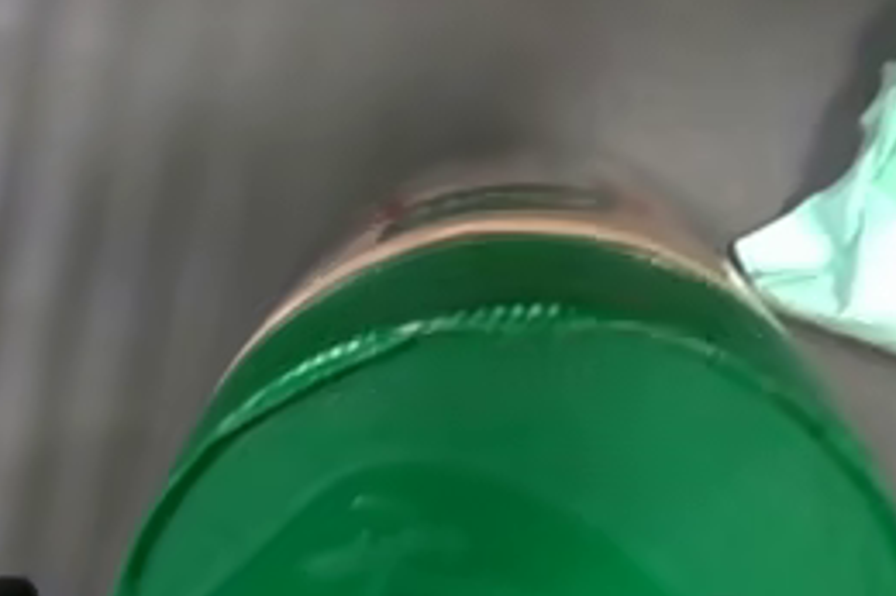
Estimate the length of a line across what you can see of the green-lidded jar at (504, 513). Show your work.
True size ≈ 4.8 cm
Edge pixels: (149, 513), (894, 513)
Size in pixels = 894 − 149 = 745 px
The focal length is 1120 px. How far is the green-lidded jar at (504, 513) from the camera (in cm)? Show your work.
Depth = focal length × true size ÷ size in pixels = 1120 × 4.8 ÷ 745 = 7.2 cm
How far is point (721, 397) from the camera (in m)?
0.070
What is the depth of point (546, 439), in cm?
7.0
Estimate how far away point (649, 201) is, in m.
0.161
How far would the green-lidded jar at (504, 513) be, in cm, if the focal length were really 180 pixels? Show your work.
Depth = focal length × true size ÷ size in pixels = 180 × 4.8 ÷ 745 = 1.2 cm
